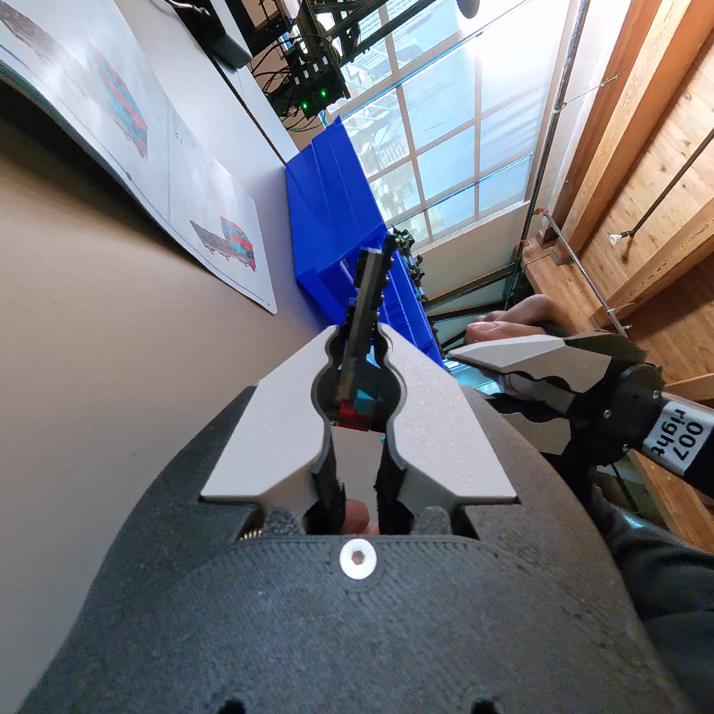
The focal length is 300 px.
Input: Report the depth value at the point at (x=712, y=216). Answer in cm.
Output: 228.6 cm
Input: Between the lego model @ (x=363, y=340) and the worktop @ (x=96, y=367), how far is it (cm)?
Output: 9.9 cm
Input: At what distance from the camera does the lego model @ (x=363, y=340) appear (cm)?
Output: 13.8 cm
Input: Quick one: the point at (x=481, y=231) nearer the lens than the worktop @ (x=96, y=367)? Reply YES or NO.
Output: NO
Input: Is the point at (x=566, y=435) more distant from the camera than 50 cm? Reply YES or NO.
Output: NO
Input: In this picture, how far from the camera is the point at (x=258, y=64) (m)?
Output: 1.947 m
